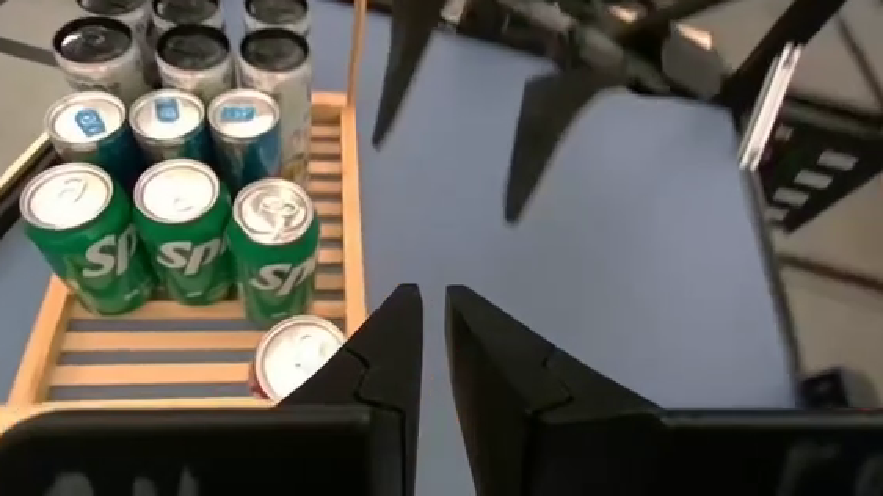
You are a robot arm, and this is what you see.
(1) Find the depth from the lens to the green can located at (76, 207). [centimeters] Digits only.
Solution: 32.9
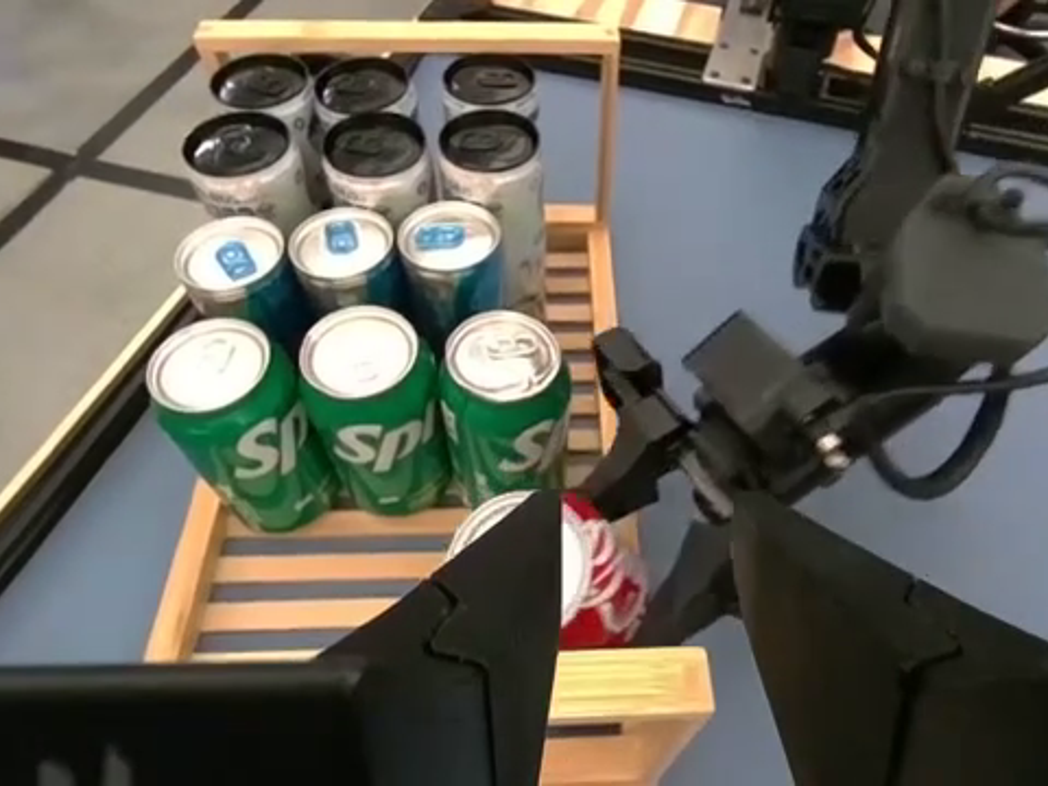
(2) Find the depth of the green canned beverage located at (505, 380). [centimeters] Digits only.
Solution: 32.5
